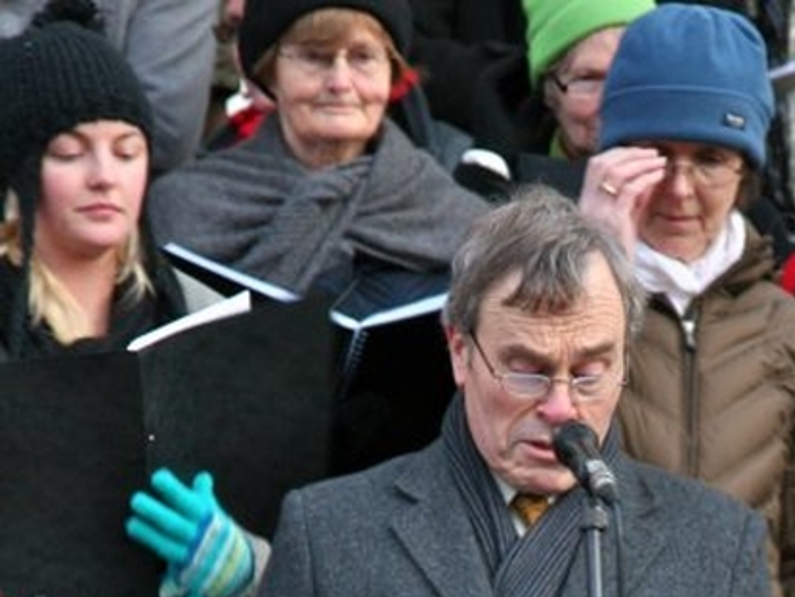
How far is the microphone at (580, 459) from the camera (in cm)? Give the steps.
Edge pixels: (565, 424), (608, 507)
Real size across the view ≈ 10.2 cm
Size in pixels = √((608 - 565)² + (507 - 424)²) = 93 px
Focal length ≈ 7170 px
Distance = focal length × real size / size in pixels = 7170 × 10.2 / 93 = 786.4 cm
